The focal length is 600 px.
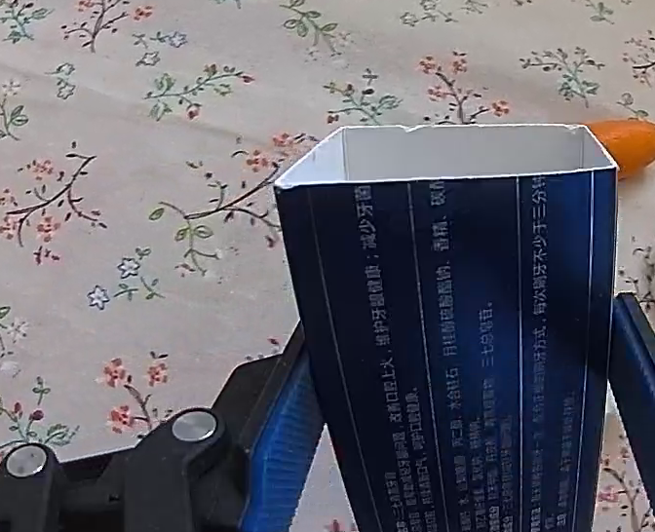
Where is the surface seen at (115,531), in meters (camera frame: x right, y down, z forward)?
(-0.032, 0.039, 0.078)

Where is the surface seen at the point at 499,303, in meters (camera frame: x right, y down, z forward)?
(0.028, 0.007, 0.097)

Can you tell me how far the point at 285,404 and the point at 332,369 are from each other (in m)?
0.013

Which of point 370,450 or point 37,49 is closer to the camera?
point 370,450

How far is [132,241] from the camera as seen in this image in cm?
25.3

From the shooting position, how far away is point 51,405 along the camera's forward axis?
0.732ft

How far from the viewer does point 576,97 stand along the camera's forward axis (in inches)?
12.32

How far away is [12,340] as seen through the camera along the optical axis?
0.230 meters

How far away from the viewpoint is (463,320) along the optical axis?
0.324 feet

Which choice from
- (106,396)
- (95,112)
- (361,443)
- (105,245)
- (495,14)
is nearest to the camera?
(361,443)

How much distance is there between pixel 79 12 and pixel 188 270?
0.164 meters

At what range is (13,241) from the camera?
0.244 meters

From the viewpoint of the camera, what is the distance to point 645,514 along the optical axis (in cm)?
23.1

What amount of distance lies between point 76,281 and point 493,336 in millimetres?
197

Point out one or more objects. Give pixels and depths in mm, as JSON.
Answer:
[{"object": "table", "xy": [96, 103], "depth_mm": 274}, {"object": "blue box", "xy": [457, 376], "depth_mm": 104}]

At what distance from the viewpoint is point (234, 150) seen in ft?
0.900

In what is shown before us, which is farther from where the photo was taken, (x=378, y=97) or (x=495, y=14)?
(x=495, y=14)

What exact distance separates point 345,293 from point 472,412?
0.109ft
